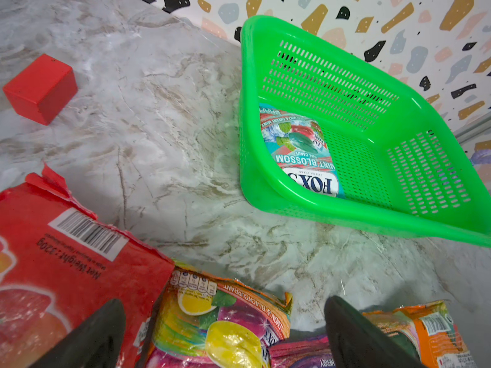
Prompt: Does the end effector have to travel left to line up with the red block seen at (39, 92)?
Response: Yes

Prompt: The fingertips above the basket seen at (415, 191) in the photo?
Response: No

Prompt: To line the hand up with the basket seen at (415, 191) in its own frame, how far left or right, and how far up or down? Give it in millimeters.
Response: Right by 313 millimeters / down by 66 millimeters

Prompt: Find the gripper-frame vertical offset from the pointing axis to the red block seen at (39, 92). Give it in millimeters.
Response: Up by 77 millimeters

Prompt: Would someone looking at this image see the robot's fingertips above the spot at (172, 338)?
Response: Yes

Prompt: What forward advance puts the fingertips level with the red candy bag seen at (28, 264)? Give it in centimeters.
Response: 2.6 centimeters

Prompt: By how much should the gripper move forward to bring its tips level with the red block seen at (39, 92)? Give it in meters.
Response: 0.144 meters

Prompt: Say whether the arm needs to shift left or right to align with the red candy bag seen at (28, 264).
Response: Left

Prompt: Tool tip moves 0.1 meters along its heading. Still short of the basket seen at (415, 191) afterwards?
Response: Yes

